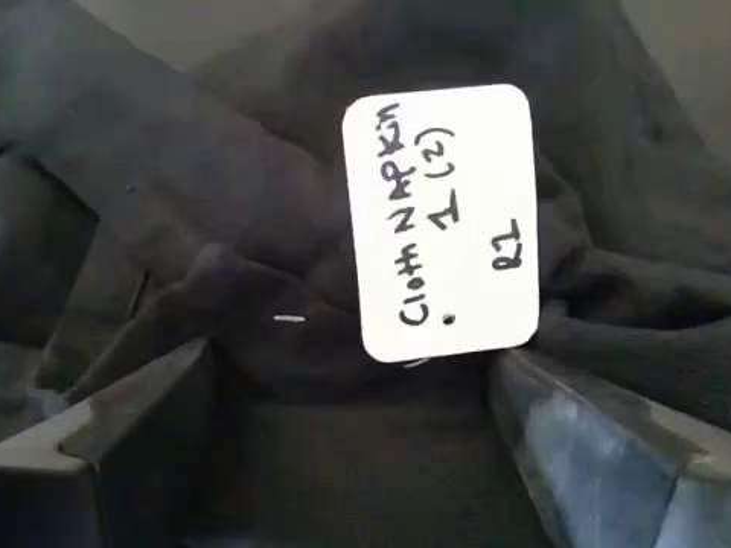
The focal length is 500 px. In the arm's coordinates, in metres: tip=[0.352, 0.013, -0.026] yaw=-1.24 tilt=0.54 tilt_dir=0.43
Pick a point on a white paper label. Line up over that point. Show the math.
White paper label: pixel (440, 224)
Where the gripper would land: (358, 364)
Error right in the image: about 0.014 m
Error up in the image: about 0.023 m
Image right, in the arm's axes = (cos(yaw), sin(yaw)) = (cos(-1.24), sin(-1.24)) = (0.325, -0.946)
Image up, in the arm's axes = (-sin(yaw), cos(yaw)) = (0.946, 0.325)
Move = error right * image right + error up * image up = 0.014 * (0.325, -0.946) + 0.023 * (0.946, 0.325) = (0.026, -0.006) m
Target = tip + move = (0.352, 0.013) + (0.026, -0.006) = (0.378, 0.007) m
Length of the move = sqrt(0.026^2 + (-0.006)^2) = 0.027 m
Lined up before moving (within 0.02 m)? 0.027 >= 0.02, so no
